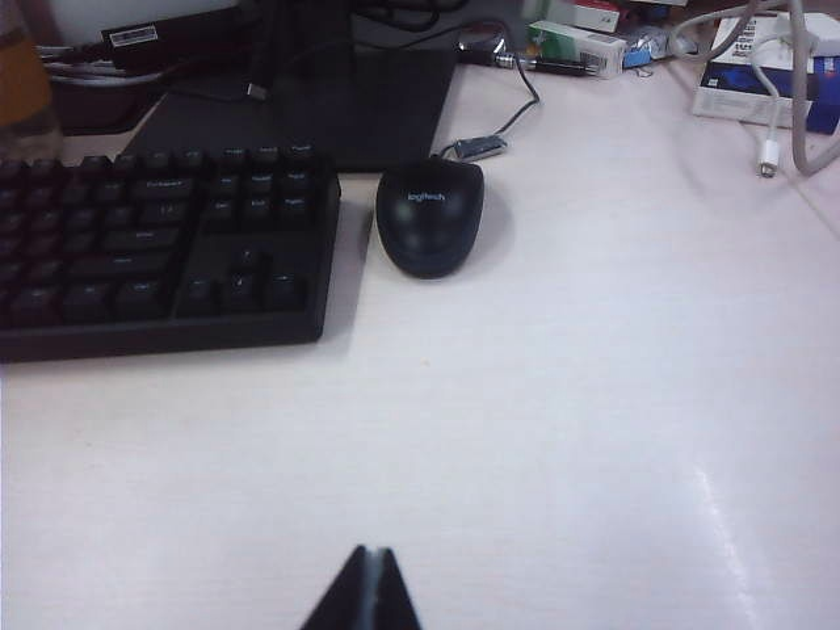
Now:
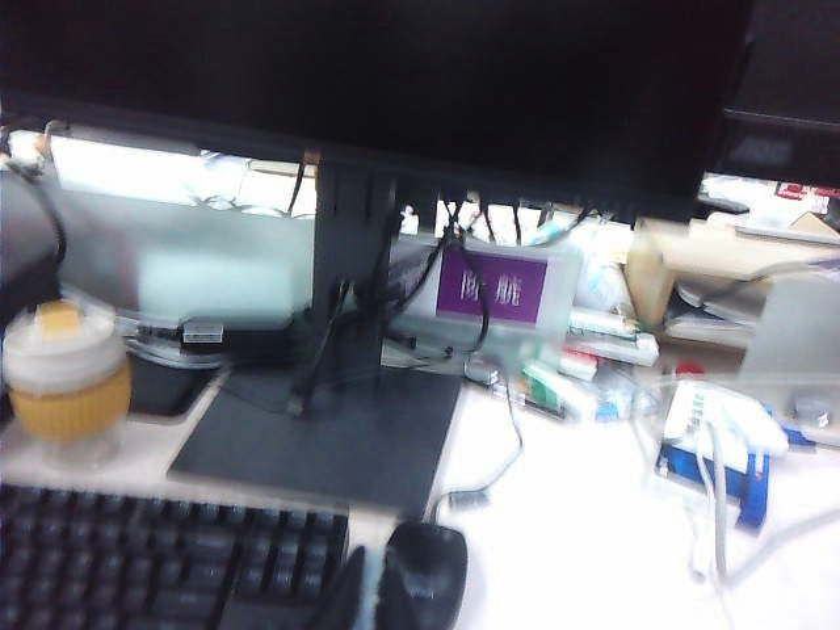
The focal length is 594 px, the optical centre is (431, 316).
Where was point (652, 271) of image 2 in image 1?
out of view
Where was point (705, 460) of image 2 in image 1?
[763, 68]
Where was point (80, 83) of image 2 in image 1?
out of view
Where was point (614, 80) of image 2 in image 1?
out of view
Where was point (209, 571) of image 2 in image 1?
[166, 208]
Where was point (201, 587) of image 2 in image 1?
[159, 223]
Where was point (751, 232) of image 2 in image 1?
out of view
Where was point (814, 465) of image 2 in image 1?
out of view
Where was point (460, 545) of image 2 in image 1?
[472, 171]
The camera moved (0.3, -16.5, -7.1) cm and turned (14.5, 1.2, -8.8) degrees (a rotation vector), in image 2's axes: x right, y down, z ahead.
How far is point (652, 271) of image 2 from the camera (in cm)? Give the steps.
Match in image 1: out of view, so can't triangulate
Depth by eye ≈ 75.1 cm
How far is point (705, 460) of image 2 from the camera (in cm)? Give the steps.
Match in image 1: (763, 68)
Lens distortion: small
Corrected for the turn = (763, 68) rotated by (-14.5, -1.2, 8.8) degrees = (749, 280)
Disparity in y = 280 - 460 = -180 px
Pixels from centre = 280 - 316 = -36 px
Depth = (focal length · move down - pixels from centre · move ahead) / disparity = (594 · (-16.5) - (-36) · (-7.1)) / (-180) = (-9801 - 255.6) / (-180) = -10056.6 / (-180) = 55.9 cm
